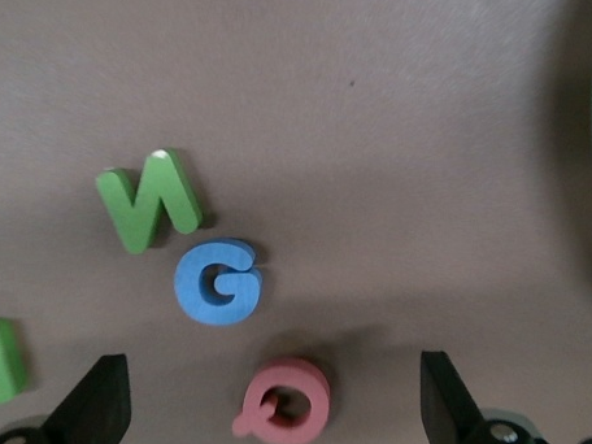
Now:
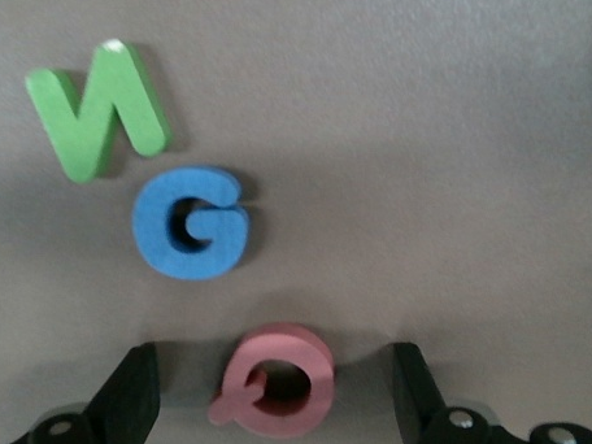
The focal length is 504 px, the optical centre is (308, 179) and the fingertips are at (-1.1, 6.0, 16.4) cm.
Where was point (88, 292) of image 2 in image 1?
[140, 334]
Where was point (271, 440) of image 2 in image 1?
out of view
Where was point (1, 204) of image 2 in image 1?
[76, 269]
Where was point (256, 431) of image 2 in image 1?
[269, 441]
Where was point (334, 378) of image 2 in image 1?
[330, 401]
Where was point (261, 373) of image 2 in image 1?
[273, 396]
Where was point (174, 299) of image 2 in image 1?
[205, 339]
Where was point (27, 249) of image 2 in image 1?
[95, 302]
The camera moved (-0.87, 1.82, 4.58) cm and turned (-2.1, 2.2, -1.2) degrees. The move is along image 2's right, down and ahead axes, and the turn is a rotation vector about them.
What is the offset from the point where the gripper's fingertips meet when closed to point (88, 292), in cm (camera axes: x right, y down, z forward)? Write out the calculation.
Same point in image 1: (140, 334)
Lens distortion: small
With the camera's turn undone = (140, 334) rotated by (2.1, -2.2, 1.2) degrees = (117, 312)
Shift in x = 117 − 88 = 29 px
Pixels from centre = 117 − 308 = -191 px
Depth = (focal length × move right − pixels from centre × move ahead) ÷ shift = (504 × (-0.87) − (-191) × 4.58) ÷ 29 = (-438.48 − (-874.78)) ÷ 29 = 436.3 ÷ 29 = 15.0 cm
Right of the camera = (x − centre x) × depth ÷ focal length = (88 − 308) × 15.0 ÷ 504 = -6.5 cm
Down from the camera = (y − centre y) × depth ÷ focal length = (292 − 179) × 15.0 ÷ 504 = 3.4 cm
Offset = (right, down, depth) − fingertips = (-6.5, 3.4, 15.0) − (-1.1, 6.0, 16.4) = (-5.4, -2.6, -1.4) cm
If I closed now, would that point be between the fingertips? no
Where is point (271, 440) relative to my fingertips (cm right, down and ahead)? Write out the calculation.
Same point in image 1: out of view, so can't triangulate
Estimated depth ≈ 15.3 cm
Right of the camera = (x − centre x) × depth ÷ focal length = (271 − 308) × 15.3 ÷ 504 = -1.1 cm
Down from the camera = (y − centre y) × depth ÷ focal length = (440 − 179) × 15.3 ÷ 504 = 7.9 cm
Offset = (right, down, depth) − fingertips = (-1.1, 7.9, 15.3) − (-1.1, 6.0, 16.4) = (0.0, 1.9, -1.1) cm
If I closed now, would that point be between the fingertips? no
